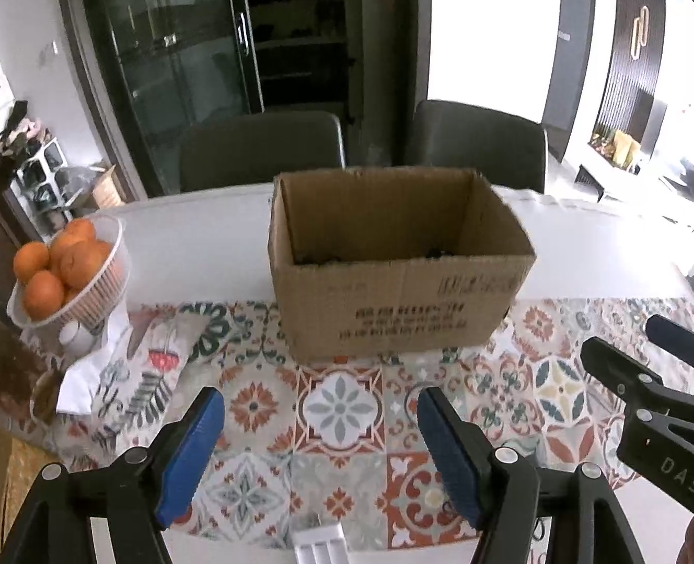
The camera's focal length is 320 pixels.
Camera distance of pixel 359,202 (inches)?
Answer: Roughly 14.5 inches.
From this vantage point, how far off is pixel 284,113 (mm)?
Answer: Maybe 602 millimeters.
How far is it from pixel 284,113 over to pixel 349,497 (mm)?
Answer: It's about 671 millimeters.
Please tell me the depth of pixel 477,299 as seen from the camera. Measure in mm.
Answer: Depth: 286 millimeters.
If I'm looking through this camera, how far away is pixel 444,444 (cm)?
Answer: Pixel 444,444 sits about 8.7 centimeters away.
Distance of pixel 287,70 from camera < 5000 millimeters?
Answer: Yes
